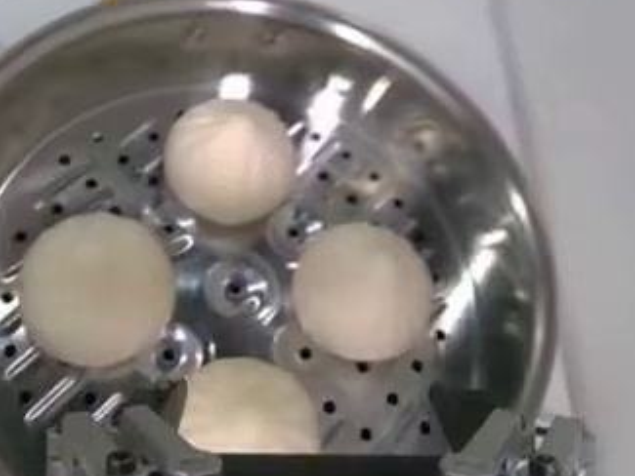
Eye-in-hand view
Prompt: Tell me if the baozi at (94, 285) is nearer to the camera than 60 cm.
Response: Yes

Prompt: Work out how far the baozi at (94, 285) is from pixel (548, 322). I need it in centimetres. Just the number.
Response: 20.6

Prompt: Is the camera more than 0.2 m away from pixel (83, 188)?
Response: Yes

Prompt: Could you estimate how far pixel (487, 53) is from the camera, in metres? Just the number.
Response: 0.709

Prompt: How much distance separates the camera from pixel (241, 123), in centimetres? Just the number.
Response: 34.9

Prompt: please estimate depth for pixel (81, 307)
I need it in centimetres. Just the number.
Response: 28.7

